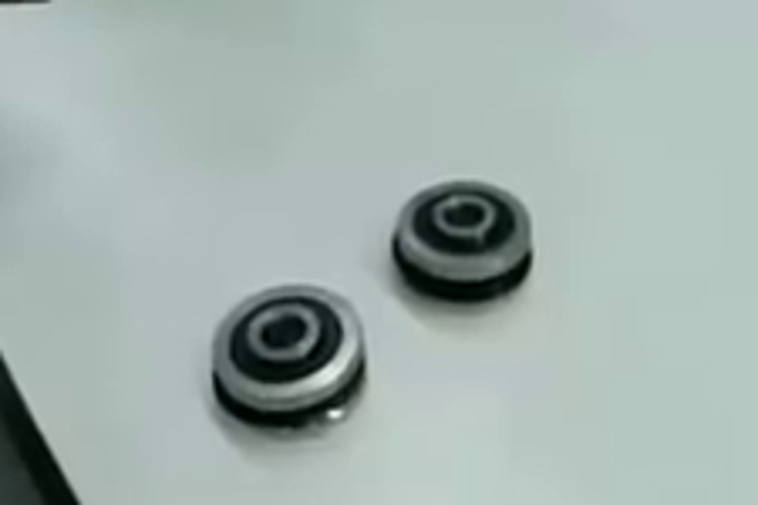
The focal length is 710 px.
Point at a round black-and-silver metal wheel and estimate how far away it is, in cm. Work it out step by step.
Position in the image: (288, 355)
Edges: (213, 356), (362, 356)
Size in the image = 362 - 213 = 149 px
True size ≈ 4.1 cm
Distance = focal length * true size / size in the image = 710 * 4.1 / 149 = 19.5 cm
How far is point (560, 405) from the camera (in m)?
0.187
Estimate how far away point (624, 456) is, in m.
0.173
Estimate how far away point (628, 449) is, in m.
0.174
